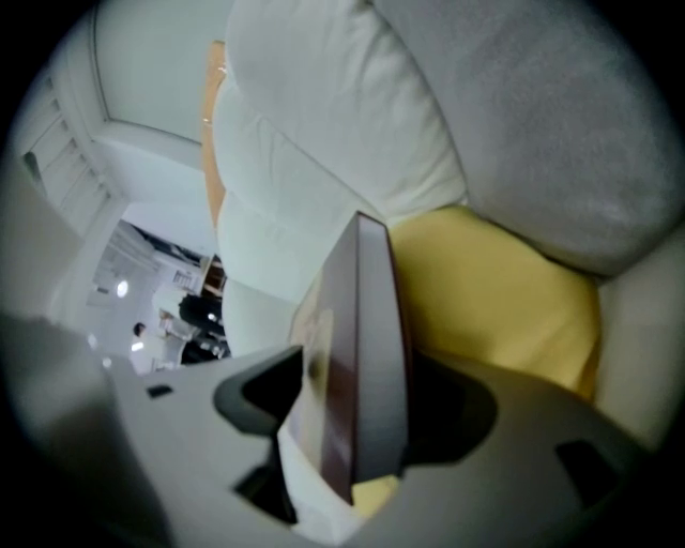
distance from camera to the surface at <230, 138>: 18 centimeters
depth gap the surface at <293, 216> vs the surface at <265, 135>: 8 centimeters
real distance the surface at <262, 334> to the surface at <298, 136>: 34 centimeters
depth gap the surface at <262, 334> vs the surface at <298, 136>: 15 centimeters
